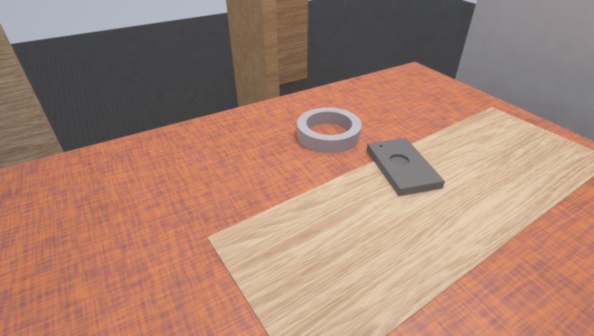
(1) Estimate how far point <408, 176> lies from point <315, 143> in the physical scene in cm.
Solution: 15
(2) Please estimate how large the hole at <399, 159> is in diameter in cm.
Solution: 3
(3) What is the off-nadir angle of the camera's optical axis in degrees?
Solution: 52
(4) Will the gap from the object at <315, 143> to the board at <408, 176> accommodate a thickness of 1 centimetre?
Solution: Yep.
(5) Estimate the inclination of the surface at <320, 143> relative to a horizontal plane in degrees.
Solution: 90
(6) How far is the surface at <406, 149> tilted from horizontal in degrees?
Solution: 0
